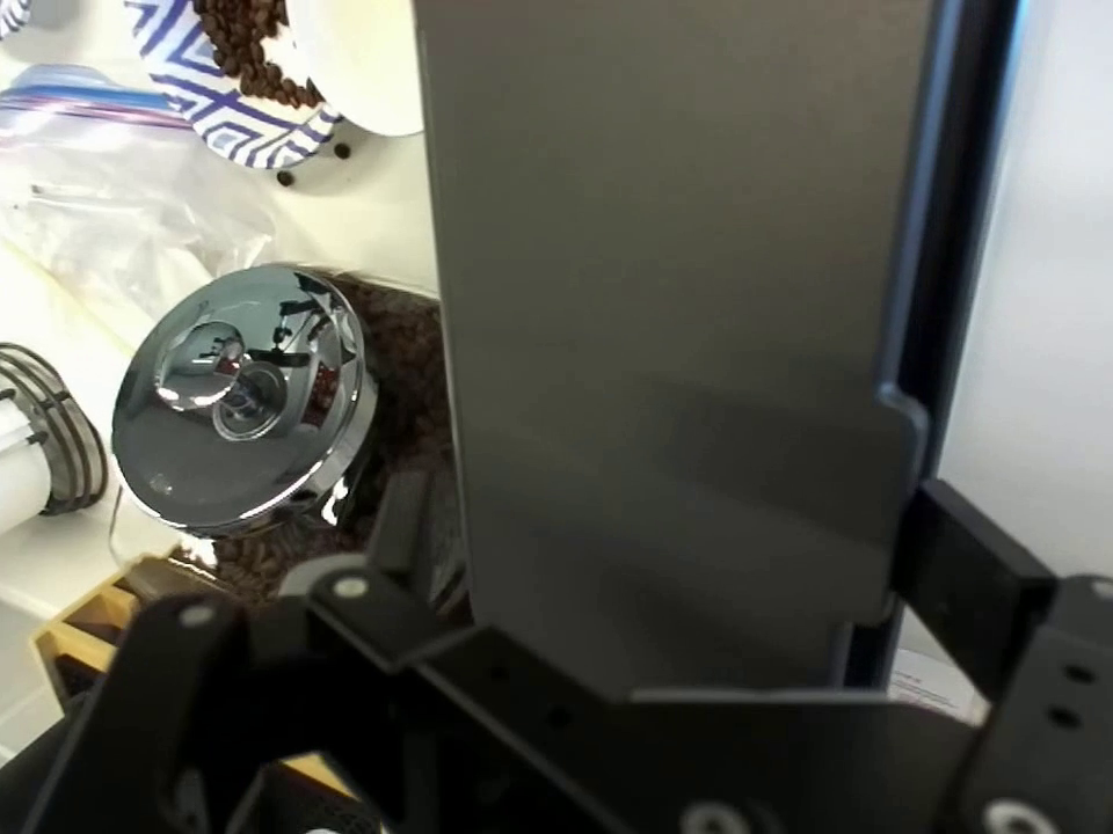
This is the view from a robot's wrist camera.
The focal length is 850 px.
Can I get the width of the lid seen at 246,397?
12.1 centimeters
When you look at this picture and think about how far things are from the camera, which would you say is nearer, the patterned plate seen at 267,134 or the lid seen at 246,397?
the lid
